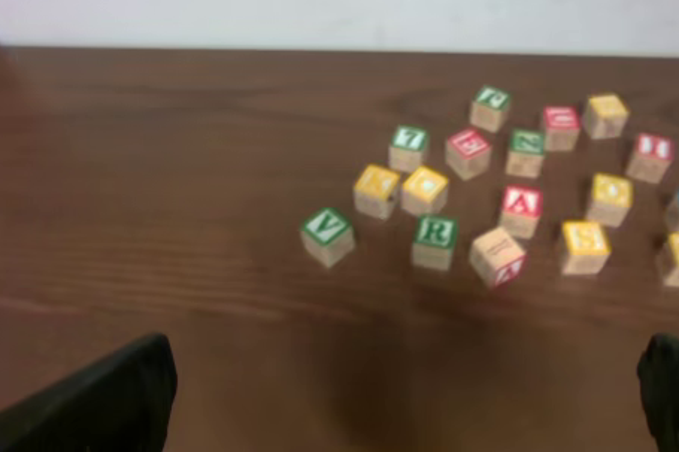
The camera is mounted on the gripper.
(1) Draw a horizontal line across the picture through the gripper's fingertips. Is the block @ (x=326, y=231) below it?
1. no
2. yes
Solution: 1. no
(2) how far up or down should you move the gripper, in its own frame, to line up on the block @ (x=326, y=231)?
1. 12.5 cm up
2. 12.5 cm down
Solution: 2. 12.5 cm down
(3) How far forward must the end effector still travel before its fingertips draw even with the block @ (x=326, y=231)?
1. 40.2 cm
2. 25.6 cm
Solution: 2. 25.6 cm
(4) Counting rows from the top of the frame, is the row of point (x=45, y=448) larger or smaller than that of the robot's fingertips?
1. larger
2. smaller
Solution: 1. larger
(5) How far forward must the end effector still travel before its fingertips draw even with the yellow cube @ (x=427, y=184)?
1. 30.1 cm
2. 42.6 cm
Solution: 1. 30.1 cm
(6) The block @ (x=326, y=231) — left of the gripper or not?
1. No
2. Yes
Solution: 2. Yes
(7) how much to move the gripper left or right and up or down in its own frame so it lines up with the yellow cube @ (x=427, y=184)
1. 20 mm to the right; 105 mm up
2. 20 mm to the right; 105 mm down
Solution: 2. 20 mm to the right; 105 mm down
